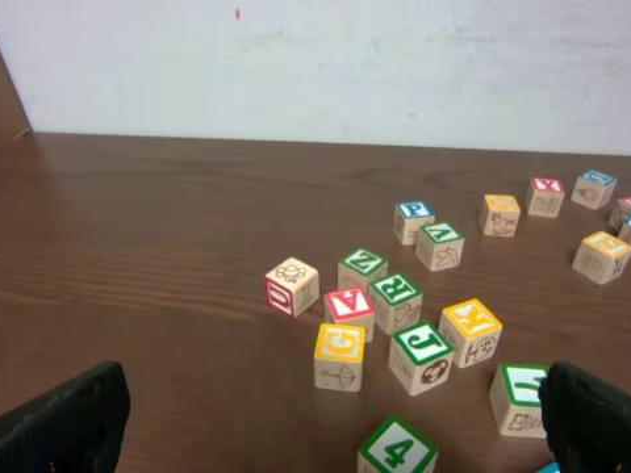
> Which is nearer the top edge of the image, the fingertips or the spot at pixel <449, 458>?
the fingertips
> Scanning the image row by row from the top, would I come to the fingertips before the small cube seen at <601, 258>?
no
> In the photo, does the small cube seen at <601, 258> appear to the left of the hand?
no
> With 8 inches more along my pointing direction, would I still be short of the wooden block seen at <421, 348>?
no
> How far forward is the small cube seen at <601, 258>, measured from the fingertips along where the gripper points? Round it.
24 centimeters
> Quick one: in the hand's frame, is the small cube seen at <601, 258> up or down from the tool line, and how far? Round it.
down by 10 centimeters
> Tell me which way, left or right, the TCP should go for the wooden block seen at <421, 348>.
right
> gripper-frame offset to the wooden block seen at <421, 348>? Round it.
right by 6 centimeters, then down by 11 centimeters, then forward by 14 centimeters
